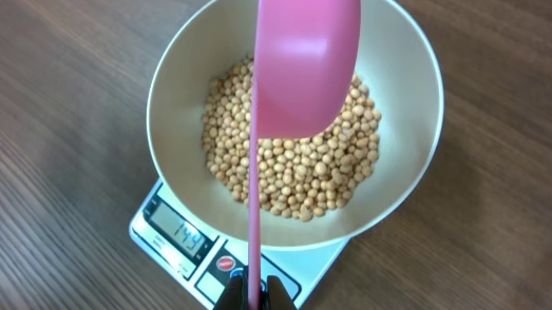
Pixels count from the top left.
Q: How much is the distance from pixel <113, 136> to the white bowl at <175, 94>? Roughly is fine. Tell me briefly.
A: The distance is about 0.13 m.
Q: How much is the distance from pixel <111, 201> to pixel <95, 117>? Roughly is fine. Tell me briefly.
A: The distance is about 0.09 m.
Q: How much is the distance from pixel <336, 166> to pixel <412, 254>? Roughly is fine. Tell me briefly.
A: The distance is about 0.09 m.
Q: How much is the distance from pixel <468, 204> to pixel <121, 43>? Roughly is fine. Tell me briefly.
A: The distance is about 0.35 m.
Q: Which one is deeper in the image, pixel <111, 201> or the white bowl at <175, 94>? Tell me briefly.
A: Pixel <111, 201> is more distant.
